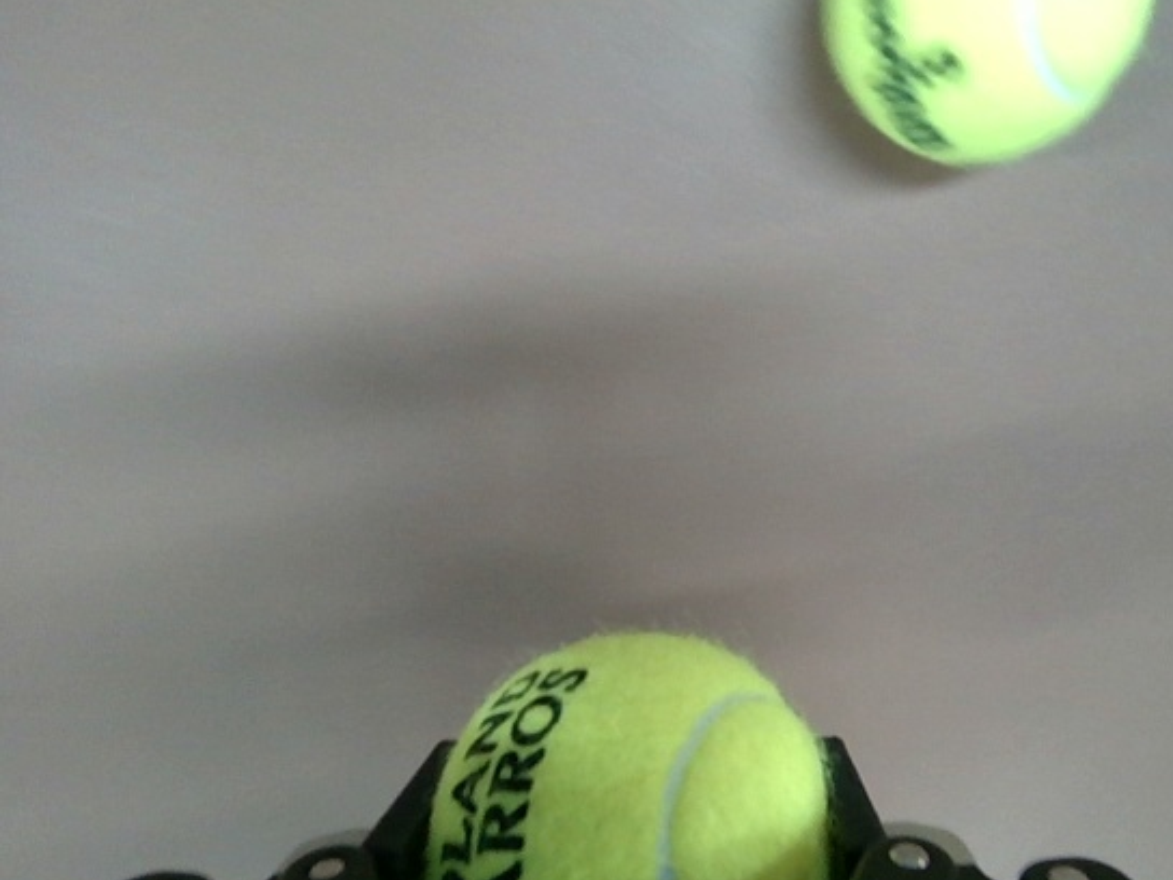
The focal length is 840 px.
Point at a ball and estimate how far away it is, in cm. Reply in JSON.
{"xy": [975, 52], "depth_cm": 16.3}
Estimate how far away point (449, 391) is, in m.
0.243
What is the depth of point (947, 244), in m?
0.230
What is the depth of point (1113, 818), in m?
0.295
